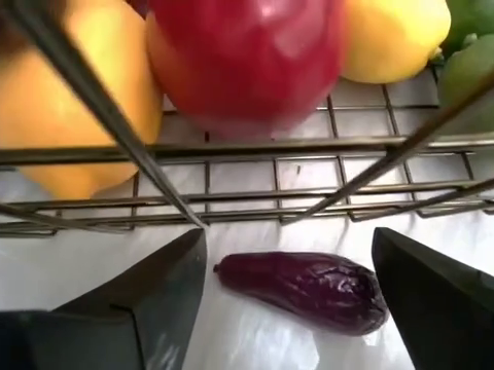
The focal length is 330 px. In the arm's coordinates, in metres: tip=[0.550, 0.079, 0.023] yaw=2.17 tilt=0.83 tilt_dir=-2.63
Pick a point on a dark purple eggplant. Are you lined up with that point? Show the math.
Dark purple eggplant: pixel (306, 291)
Where the gripper would land, going straight down: (281, 252)
Gap right in the picture ≈ 0.007 m
Gap up in the picture ≈ -0.015 m
Picture right, in the arm's axes = (cos(yaw), sin(yaw)) = (cos(2.17), sin(2.17)) = (-0.564, 0.826)
Picture up, in the arm's axes = (-sin(yaw), cos(yaw)) = (-0.826, -0.564)
Move = gap right × picture right + gap up × picture up = 0.007 × (-0.564, 0.826) + (-0.015) × (-0.826, -0.564) = (0.008, 0.014) m
New position = tip + move = (0.550, 0.079) + (0.008, 0.014) = (0.558, 0.093) m
Length of the move = √(0.008² + 0.014²) = 0.016 m
Lined up (within 0.02 m)? 0.016 < 0.02, so yes
